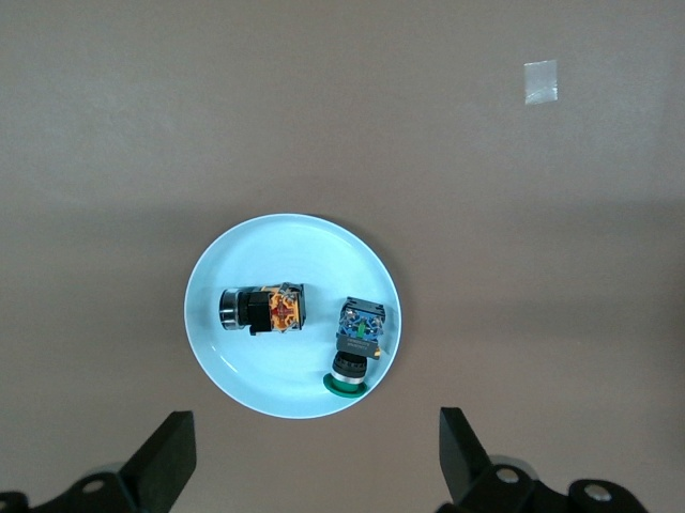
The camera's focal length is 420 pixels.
Input: Determine the physical width of the light blue plate. I need it in inches. Digits only.
Output: 7
Input: I'd like the distance from the camera to the light blue plate. I need it in inches. Digits only.
Output: 15
